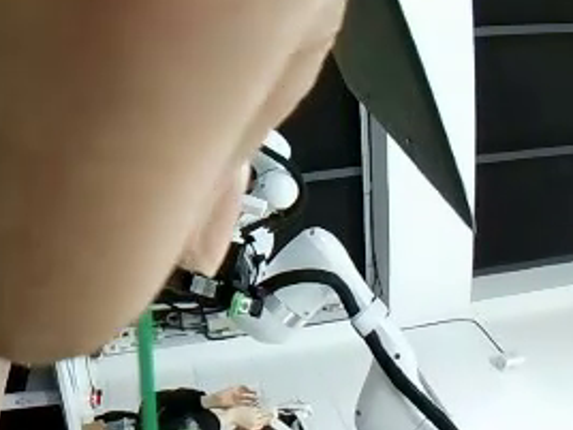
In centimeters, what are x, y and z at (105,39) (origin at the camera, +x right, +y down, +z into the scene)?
(-1.7, -1.7, 7.0)

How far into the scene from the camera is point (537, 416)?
4381 mm

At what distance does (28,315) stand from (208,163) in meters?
0.03

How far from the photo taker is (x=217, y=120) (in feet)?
0.27

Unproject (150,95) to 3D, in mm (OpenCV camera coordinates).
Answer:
(-13, -12, 74)

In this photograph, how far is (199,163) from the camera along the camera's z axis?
0.273 feet

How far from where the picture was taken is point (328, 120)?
5.23 metres

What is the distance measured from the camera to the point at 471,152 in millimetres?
5126

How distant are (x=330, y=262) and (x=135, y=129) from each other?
960mm

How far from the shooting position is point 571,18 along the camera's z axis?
17.121ft

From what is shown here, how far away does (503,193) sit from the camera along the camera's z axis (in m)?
5.59

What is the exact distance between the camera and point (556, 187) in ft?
18.61

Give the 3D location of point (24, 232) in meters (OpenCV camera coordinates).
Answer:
(-0.027, 0.002, 0.078)

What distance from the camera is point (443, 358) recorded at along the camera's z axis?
16.650 ft
